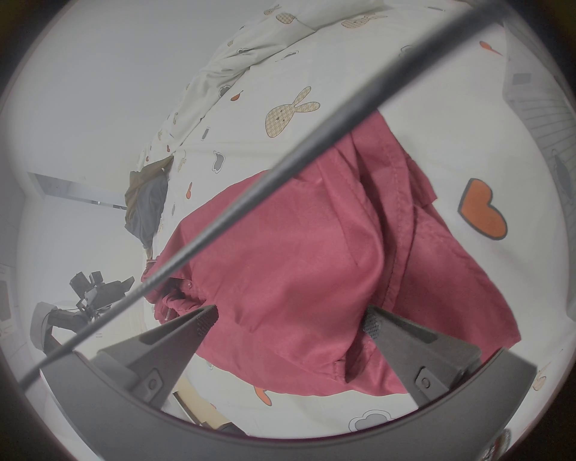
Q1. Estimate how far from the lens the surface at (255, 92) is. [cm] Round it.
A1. 23 centimeters

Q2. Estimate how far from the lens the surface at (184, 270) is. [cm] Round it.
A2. 22 centimeters

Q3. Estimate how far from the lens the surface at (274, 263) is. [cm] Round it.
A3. 12 centimeters

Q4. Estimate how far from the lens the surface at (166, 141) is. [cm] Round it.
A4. 67 centimeters

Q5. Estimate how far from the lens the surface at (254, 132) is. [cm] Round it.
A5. 21 centimeters

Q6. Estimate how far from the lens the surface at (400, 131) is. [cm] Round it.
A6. 9 centimeters

